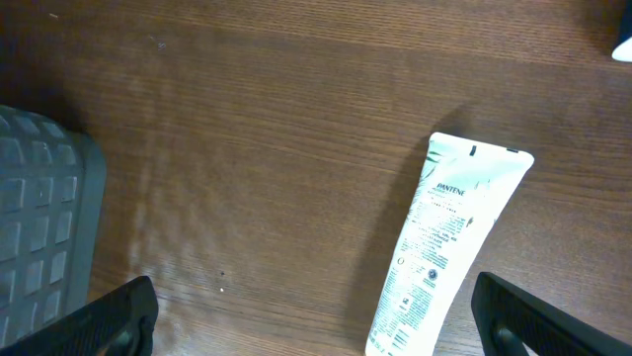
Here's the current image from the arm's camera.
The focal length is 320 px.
Q: Estimate how far from the lens the surface at (x=513, y=329) is. (Unit: centimeters)
A: Depth: 7.7 cm.
Q: Under 10 cm from the camera, the surface at (x=512, y=184)? (Y/N)
A: N
Q: Could you estimate how far the surface at (x=221, y=110) is from the camera? (Unit: centimeters)
A: Approximately 30.2 cm.
Q: Is the surface at (x=56, y=65) less than 60 cm out from the lens? (Y/N)
A: Y
Q: Give the depth of the surface at (x=106, y=119) relative to the camera. (Unit: centimeters)
A: Looks like 32.4 cm.
Q: Estimate depth: the surface at (x=208, y=135). (Unit: centimeters)
A: It's roughly 30.6 cm from the lens.
Q: How far is the surface at (x=42, y=17) from me, looking through this camera? (Unit: centimeters)
A: The depth is 33.2 cm.
